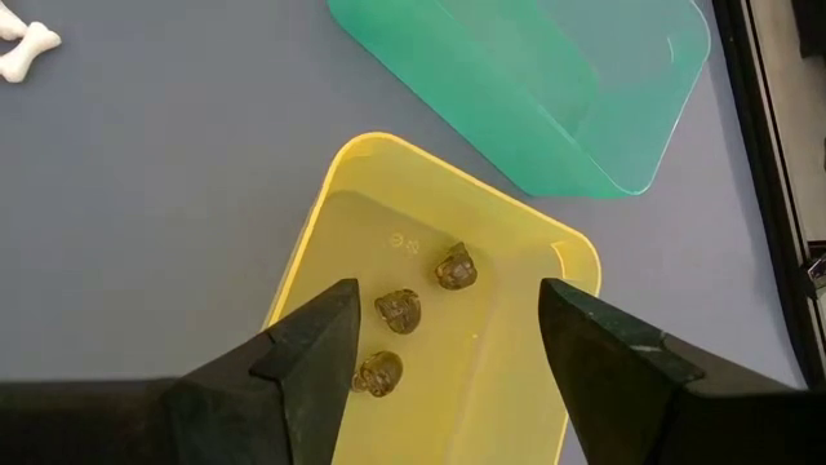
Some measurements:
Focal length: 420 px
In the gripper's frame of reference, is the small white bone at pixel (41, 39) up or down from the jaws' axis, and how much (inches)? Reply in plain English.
For the arm to point straight at the small white bone at pixel (41, 39), its up/down shift in the end effector's frame is 2.7 in up.
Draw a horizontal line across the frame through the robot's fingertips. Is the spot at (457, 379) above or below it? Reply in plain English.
In the frame, the spot at (457, 379) is below the robot's fingertips.
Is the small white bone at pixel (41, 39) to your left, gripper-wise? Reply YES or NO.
YES
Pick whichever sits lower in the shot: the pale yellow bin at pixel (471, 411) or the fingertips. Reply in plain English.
The pale yellow bin at pixel (471, 411) is lower in the shot.
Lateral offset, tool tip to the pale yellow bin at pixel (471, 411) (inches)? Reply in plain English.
I need to move sideways to line up with the pale yellow bin at pixel (471, 411), and the move is 0.8 in to the right.
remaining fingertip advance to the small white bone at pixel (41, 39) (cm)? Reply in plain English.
The remaining forward travel before the fingers are even with the small white bone at pixel (41, 39) is 7.8 cm.
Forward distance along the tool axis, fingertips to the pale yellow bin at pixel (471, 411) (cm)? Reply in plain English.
The pale yellow bin at pixel (471, 411) lies ahead of the gripper tips, along the gripper axis, by 7.3 cm.
